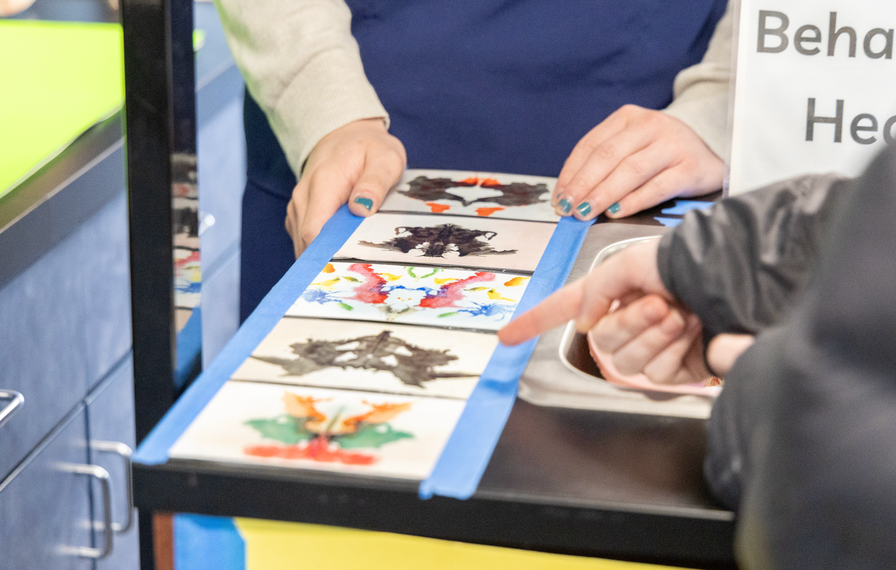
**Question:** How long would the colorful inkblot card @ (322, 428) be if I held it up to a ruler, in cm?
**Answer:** 15.4 cm.

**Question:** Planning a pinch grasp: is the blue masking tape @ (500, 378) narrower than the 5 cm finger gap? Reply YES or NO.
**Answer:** YES.

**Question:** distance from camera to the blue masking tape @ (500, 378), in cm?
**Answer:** 88.2 cm.

